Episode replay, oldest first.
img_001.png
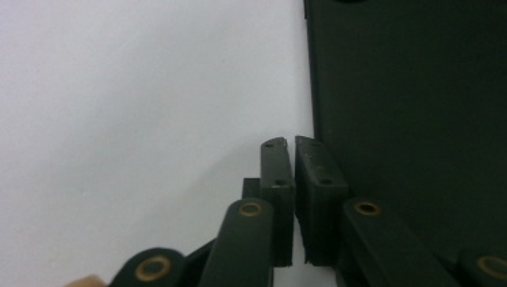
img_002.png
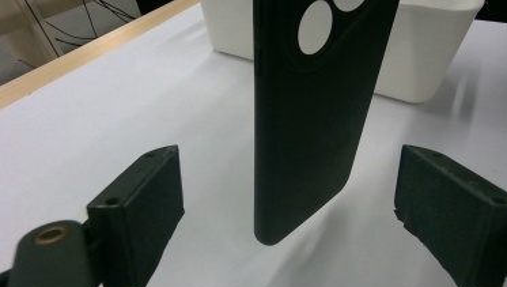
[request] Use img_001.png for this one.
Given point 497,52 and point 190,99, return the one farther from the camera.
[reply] The farther one is point 190,99.
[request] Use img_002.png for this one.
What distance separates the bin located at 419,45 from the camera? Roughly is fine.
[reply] Maybe 10 inches.
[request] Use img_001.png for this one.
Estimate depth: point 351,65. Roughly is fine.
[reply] Point 351,65 sits about 4 inches away.
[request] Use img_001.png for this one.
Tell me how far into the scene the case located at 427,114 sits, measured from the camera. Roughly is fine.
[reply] Looks like 4 inches.
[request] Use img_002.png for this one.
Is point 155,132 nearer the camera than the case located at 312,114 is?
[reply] No.
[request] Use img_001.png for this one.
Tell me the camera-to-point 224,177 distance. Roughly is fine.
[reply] Roughly 5 inches from the viewpoint.
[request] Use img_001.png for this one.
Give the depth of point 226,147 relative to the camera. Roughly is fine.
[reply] Looks like 5 inches.
